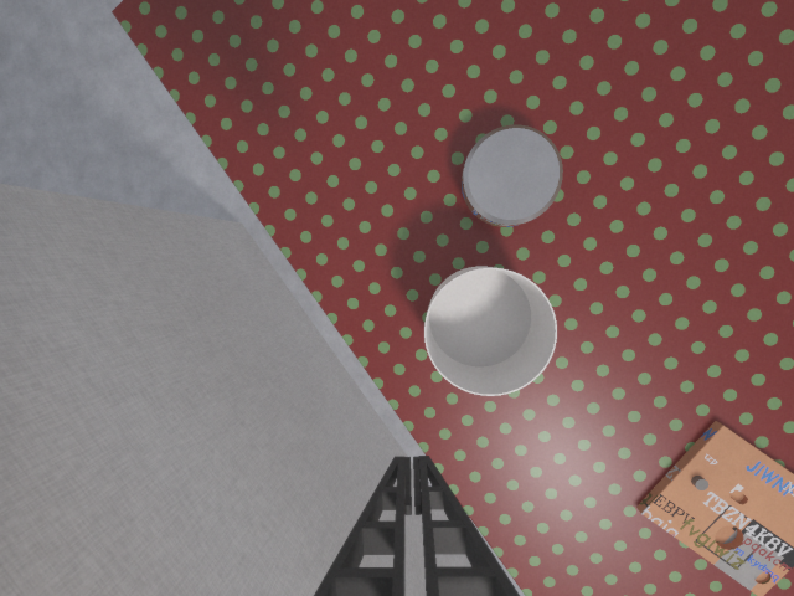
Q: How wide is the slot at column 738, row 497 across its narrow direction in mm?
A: 10 millimeters
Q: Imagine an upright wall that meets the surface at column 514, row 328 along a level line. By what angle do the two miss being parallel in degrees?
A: 90°
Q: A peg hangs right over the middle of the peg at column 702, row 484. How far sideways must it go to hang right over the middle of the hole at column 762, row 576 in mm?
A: 116 millimeters
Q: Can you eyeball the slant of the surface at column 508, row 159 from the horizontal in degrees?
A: 0°
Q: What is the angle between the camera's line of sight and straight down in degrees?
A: 9°
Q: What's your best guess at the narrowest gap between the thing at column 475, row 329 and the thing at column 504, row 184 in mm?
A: 39 millimeters
